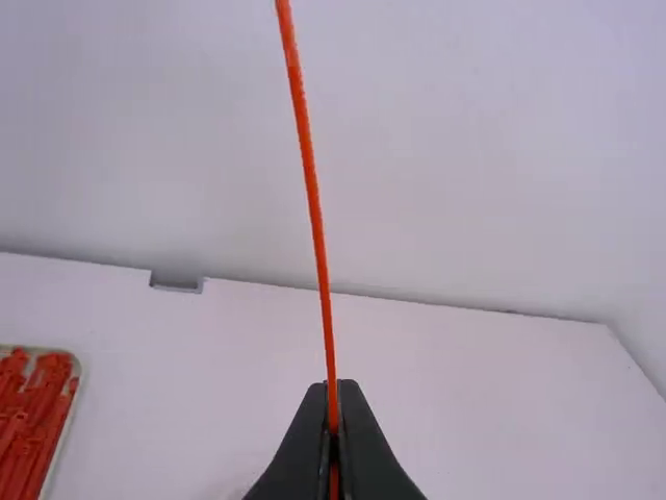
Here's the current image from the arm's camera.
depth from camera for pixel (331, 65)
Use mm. 417mm
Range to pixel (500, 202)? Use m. 0.57m
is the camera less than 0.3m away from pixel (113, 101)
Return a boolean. false
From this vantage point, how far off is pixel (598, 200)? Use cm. 60cm
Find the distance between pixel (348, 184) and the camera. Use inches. 20in
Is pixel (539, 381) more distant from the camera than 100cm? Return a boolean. false
